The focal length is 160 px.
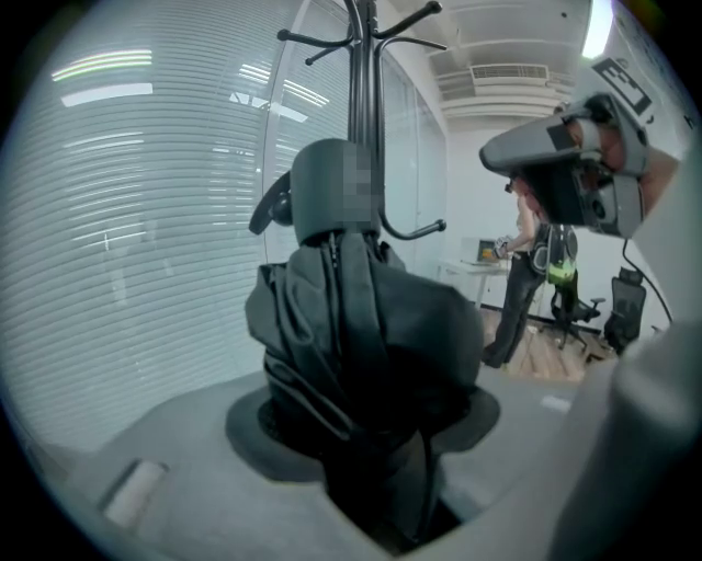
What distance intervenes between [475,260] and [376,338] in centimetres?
178.5

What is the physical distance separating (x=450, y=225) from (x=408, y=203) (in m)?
1.32

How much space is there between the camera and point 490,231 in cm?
173.0

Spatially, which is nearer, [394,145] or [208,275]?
[208,275]

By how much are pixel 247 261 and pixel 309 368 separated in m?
0.49

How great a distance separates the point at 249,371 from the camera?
0.49m

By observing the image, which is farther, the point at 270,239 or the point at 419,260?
the point at 419,260

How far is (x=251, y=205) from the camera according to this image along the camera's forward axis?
406mm

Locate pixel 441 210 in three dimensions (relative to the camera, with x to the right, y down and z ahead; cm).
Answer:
(102.4, -79.9, 171.9)

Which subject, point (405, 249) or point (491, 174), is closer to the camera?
point (405, 249)

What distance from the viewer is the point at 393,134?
2.585ft

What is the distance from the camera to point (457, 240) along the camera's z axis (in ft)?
6.41

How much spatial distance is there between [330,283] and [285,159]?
55.4 cm

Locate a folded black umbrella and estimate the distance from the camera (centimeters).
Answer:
(363, 330), 6.1 centimeters

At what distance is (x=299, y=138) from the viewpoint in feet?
1.43

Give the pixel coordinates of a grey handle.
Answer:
(329, 186)

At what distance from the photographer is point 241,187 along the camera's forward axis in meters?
0.37

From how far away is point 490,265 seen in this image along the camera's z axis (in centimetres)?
140.5

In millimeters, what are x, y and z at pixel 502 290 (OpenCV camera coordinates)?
(2066, 163, 1832)
